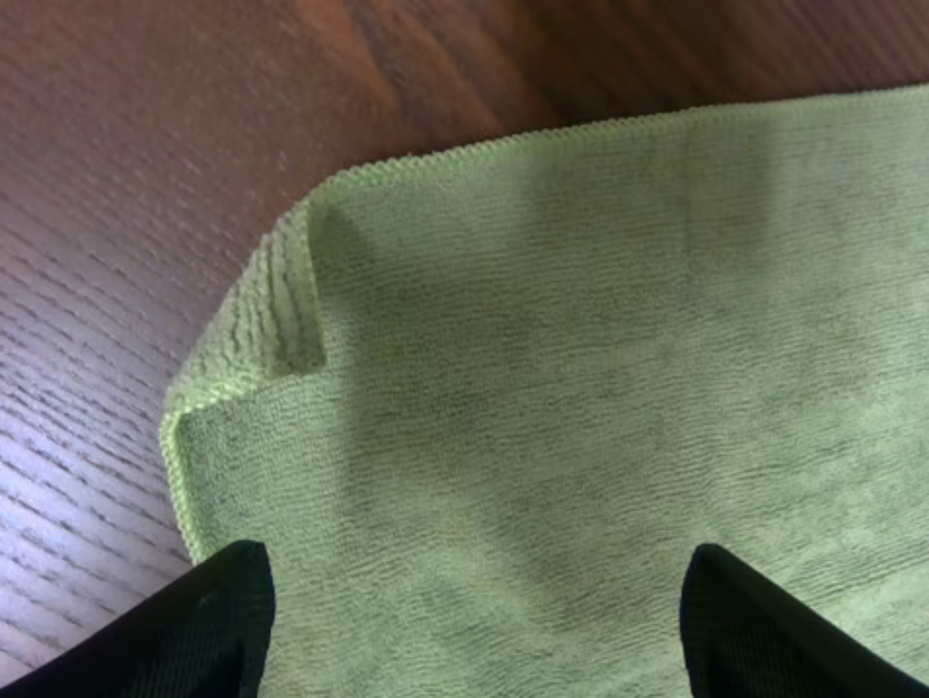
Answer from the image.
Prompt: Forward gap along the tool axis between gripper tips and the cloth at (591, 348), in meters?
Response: 0.097 m.

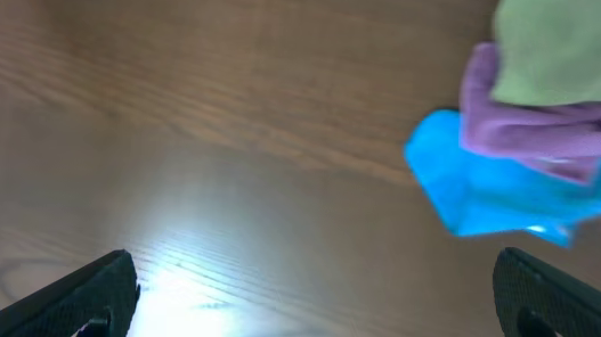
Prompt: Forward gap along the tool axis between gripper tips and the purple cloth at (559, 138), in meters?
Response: 0.269 m.

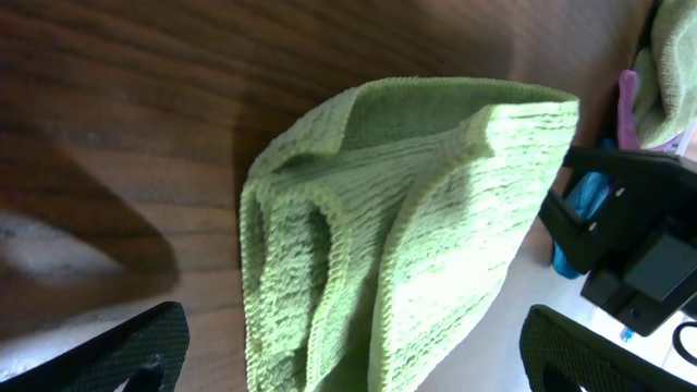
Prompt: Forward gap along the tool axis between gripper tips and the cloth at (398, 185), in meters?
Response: 0.021 m.

